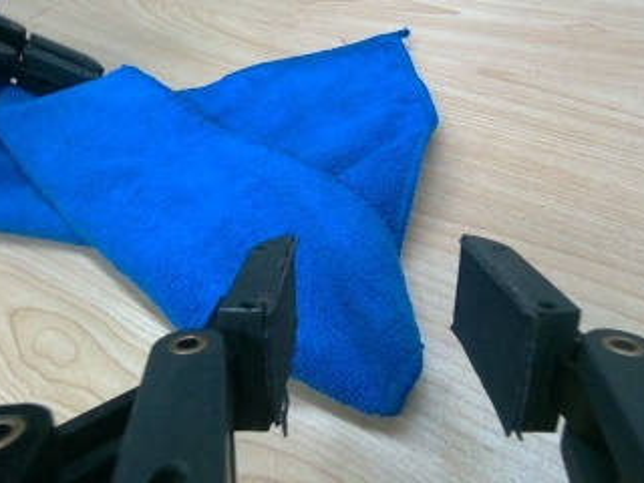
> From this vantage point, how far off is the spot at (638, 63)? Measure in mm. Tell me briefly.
The distance from the camera to the spot at (638, 63) is 214 mm.
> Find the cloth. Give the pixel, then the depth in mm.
(216, 159), 200 mm
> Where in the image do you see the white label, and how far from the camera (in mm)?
I can't answer that: there isn't a white label in the photo.
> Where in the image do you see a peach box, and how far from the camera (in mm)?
I don't see a peach box.
